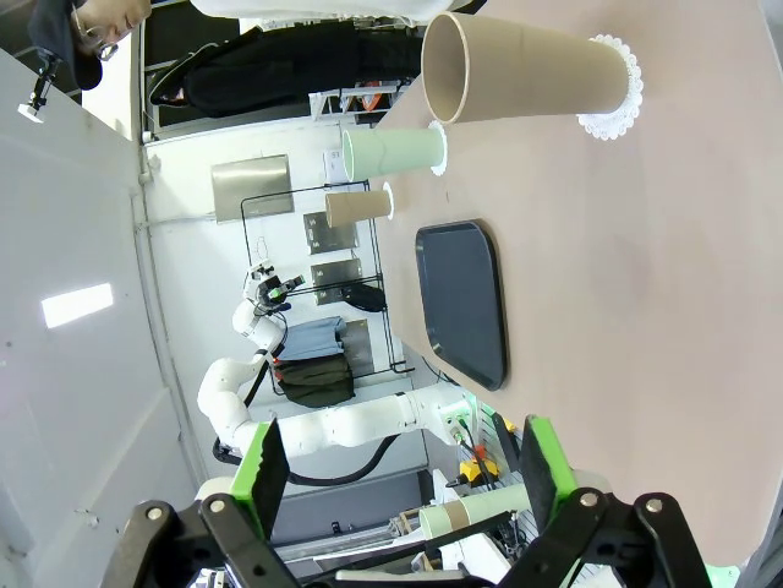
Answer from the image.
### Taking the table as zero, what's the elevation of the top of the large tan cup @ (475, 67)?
0.160 m

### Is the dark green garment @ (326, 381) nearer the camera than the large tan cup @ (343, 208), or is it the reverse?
The large tan cup

